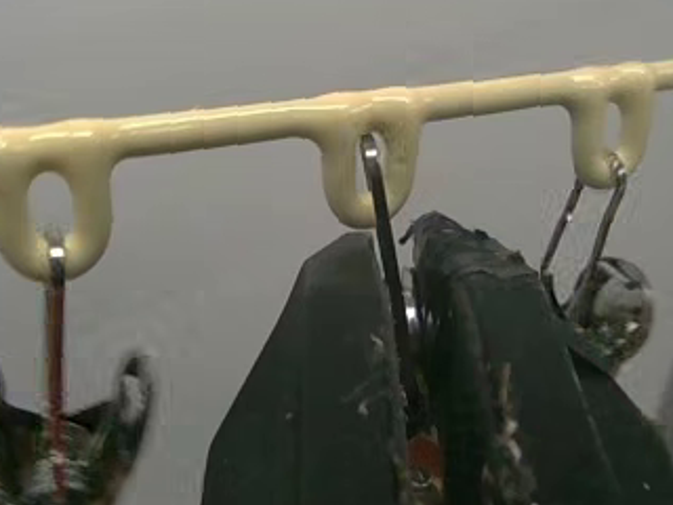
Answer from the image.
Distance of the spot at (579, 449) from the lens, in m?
The camera is separated from the spot at (579, 449) by 0.065 metres.
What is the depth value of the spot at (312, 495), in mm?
Along the camera's viewing axis, the spot at (312, 495) is 63 millimetres out.
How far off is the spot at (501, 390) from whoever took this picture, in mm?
The camera sees the spot at (501, 390) at a depth of 69 millimetres.
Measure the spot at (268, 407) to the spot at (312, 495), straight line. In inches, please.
The vector from the spot at (268, 407) to the spot at (312, 495) has a length of 0.4 inches.
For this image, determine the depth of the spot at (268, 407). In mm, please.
The distance between the lens and the spot at (268, 407) is 71 millimetres.
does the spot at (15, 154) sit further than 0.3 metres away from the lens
No
